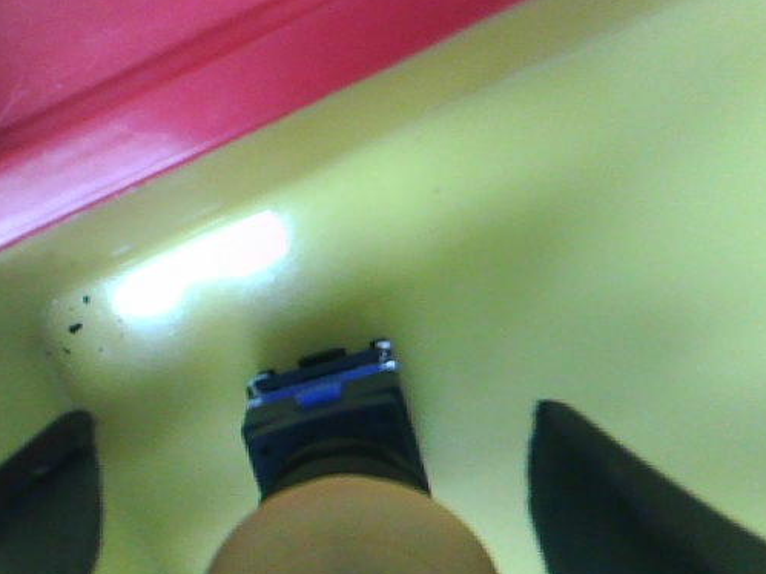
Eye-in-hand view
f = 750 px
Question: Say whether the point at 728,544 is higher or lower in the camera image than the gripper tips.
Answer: lower

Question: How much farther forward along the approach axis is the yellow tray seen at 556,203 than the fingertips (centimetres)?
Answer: 5.9 cm

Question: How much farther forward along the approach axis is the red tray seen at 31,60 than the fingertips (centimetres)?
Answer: 6.7 cm

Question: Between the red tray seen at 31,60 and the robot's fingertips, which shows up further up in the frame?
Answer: the red tray seen at 31,60

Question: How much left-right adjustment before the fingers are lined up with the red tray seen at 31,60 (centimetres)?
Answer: left 6.3 cm

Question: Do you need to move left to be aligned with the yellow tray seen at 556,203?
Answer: no

